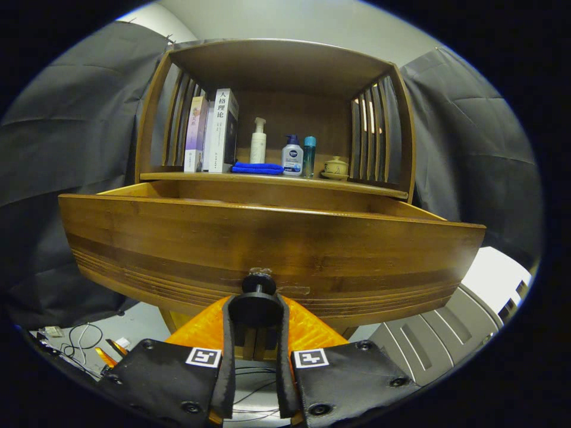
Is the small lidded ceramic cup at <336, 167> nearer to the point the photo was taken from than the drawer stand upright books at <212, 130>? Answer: no
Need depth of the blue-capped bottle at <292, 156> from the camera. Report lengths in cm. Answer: 54cm
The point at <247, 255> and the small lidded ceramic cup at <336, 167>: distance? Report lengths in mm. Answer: 499mm
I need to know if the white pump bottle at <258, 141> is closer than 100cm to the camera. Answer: yes
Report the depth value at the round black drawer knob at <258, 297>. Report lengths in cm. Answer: 11cm
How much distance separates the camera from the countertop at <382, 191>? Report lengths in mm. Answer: 331mm
